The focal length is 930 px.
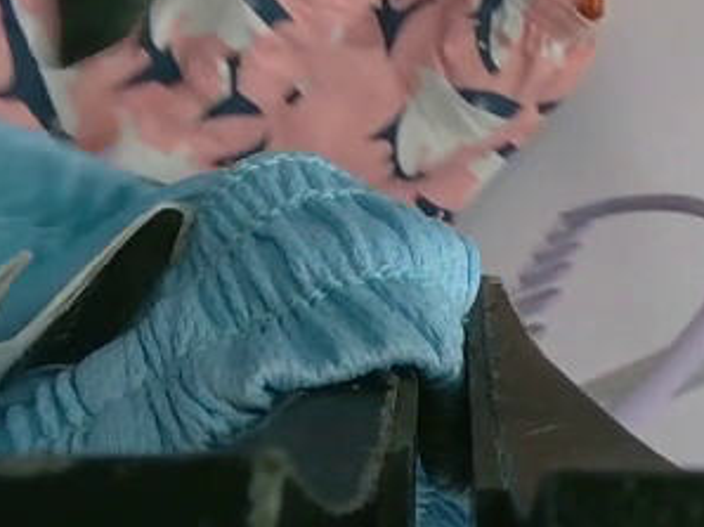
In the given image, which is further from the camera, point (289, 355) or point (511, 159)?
point (511, 159)

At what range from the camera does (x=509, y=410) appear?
92 mm

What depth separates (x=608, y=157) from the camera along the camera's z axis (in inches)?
28.50

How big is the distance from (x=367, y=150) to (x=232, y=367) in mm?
560

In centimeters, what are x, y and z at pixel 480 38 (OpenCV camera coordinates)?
(8.8, -15.4, 61.9)

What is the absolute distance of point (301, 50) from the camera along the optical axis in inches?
22.69

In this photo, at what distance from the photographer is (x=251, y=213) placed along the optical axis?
121mm

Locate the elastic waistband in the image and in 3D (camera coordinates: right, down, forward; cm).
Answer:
(291, 249), at (-0.7, -0.2, 11.4)

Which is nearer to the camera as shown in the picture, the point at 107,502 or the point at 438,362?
the point at 107,502

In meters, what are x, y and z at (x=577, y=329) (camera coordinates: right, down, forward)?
(0.175, 0.051, 0.709)

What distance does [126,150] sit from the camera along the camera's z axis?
0.59 metres

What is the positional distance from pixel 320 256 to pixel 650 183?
0.64 m

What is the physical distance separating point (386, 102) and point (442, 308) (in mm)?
550

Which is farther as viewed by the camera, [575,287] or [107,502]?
[575,287]

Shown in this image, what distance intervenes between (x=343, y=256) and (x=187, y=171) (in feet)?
1.66

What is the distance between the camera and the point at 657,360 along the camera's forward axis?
1.234 ft

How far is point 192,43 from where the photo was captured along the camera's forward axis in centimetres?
56.6

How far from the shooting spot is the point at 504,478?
0.241 feet
